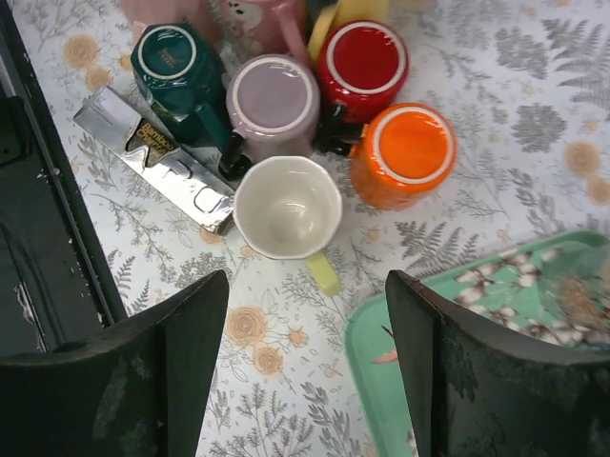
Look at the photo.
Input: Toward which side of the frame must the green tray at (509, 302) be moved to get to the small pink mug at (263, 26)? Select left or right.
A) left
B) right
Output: A
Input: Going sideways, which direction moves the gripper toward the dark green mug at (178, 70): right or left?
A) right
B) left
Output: B
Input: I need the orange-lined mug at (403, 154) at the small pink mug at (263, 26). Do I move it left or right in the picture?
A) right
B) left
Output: B
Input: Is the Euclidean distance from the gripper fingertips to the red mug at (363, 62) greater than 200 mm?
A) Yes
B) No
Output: A
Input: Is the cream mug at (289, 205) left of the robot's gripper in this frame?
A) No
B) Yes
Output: B
